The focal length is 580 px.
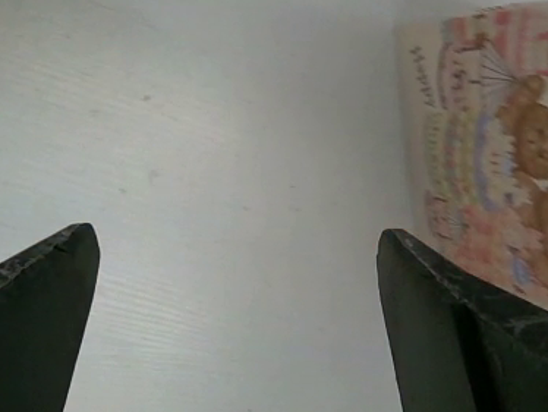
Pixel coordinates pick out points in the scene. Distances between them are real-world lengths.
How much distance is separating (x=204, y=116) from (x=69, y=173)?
87 millimetres

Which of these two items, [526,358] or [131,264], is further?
[131,264]

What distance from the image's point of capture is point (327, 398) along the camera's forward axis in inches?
16.91

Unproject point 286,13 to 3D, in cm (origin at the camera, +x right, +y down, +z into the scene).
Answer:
(0.8, -12.4, 36.5)

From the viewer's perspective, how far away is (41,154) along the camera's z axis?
302mm

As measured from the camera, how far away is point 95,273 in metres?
0.152

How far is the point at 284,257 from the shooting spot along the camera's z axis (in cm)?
39.2

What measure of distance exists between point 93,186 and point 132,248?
0.043m

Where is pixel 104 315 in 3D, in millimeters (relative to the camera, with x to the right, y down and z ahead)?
(-98, 64, 334)

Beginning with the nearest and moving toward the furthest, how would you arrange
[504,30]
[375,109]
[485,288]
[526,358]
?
[526,358] < [485,288] < [504,30] < [375,109]

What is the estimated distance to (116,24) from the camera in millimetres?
312

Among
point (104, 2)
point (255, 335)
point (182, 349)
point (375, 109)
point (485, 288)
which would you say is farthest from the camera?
point (375, 109)

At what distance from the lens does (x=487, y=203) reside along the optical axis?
375mm

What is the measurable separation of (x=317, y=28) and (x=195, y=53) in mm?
90

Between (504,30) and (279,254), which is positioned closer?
(504,30)

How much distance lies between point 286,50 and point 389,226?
0.508ft

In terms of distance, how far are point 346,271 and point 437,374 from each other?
319 millimetres

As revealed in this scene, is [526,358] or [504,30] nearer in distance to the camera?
[526,358]

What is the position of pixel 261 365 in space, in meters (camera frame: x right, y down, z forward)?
(-0.009, 0.108, 0.395)

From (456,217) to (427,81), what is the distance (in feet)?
0.317

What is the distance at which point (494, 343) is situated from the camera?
80 millimetres

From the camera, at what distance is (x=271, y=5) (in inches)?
14.14

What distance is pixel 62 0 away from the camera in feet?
0.968
